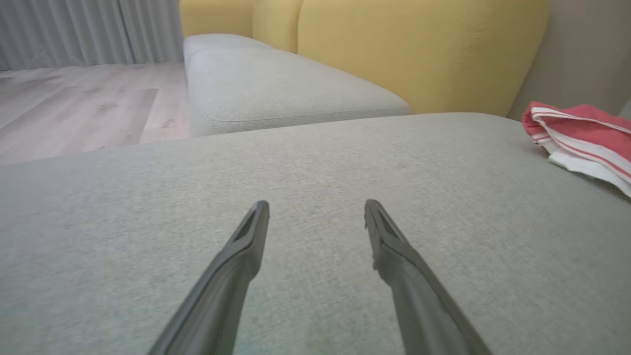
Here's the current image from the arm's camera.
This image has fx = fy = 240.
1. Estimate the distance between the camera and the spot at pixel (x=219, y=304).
around 63 millimeters
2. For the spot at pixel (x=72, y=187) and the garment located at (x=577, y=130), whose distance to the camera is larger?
the garment located at (x=577, y=130)
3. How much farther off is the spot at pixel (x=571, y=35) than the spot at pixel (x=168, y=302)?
around 455 millimeters
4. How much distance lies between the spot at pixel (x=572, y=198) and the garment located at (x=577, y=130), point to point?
around 122 millimeters
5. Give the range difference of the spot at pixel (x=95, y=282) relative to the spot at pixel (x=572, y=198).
around -101 millimeters
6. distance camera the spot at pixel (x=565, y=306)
around 132 millimeters
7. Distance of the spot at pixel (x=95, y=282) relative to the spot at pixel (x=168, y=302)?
around 44 millimeters
